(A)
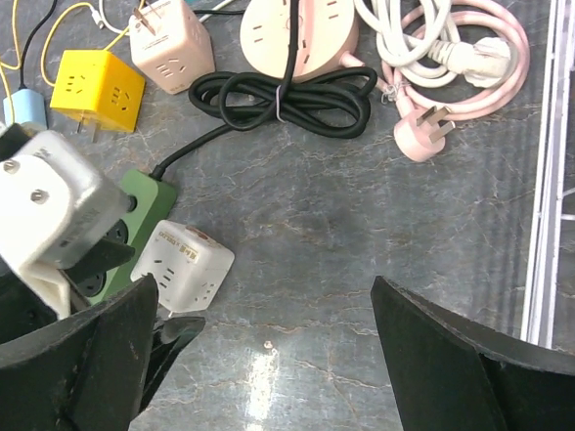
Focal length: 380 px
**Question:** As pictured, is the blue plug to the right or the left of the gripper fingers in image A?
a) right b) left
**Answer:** b) left

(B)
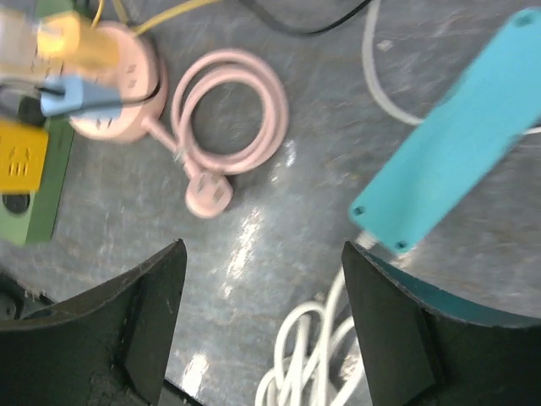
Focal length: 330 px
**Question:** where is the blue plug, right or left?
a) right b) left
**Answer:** b) left

